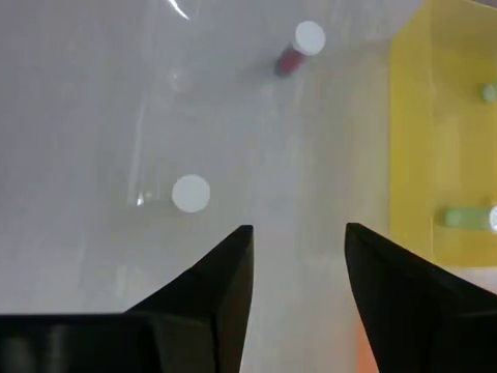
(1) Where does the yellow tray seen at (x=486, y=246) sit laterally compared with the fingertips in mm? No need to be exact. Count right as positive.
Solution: 224
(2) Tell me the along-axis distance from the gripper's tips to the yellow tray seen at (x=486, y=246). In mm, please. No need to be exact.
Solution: 231
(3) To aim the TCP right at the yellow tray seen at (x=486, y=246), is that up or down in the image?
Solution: down
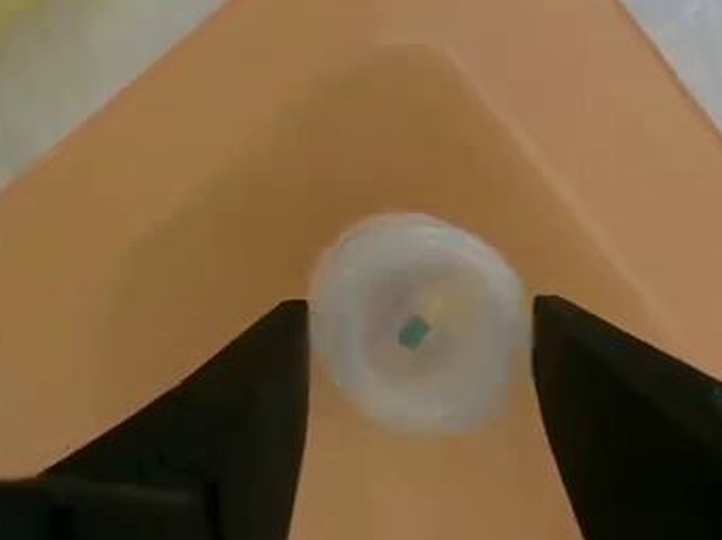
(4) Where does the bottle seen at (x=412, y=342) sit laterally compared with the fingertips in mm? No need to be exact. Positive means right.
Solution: -2
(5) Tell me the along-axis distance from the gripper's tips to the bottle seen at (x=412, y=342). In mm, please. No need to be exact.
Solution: 37
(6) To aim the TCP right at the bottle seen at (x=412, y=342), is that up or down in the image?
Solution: down
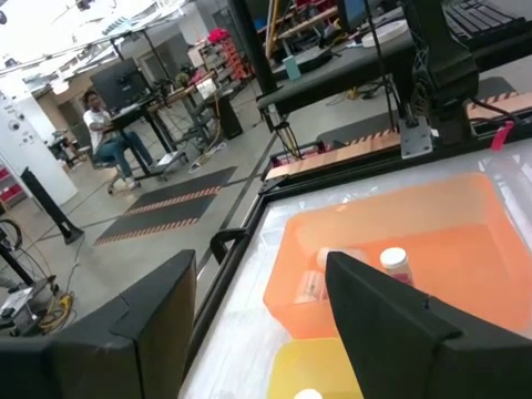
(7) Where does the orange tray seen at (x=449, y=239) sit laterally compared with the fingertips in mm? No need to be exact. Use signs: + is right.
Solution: 259
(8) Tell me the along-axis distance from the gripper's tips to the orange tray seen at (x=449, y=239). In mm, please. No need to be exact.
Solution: 303
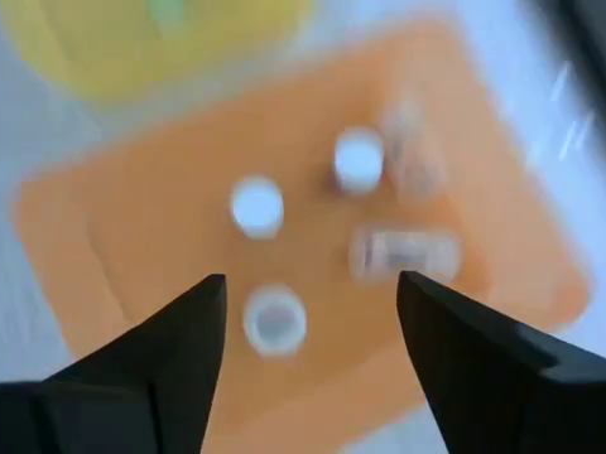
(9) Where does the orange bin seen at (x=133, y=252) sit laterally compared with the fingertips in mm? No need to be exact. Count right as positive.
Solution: -111
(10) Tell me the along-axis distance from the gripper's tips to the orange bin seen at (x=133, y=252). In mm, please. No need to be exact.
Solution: 152
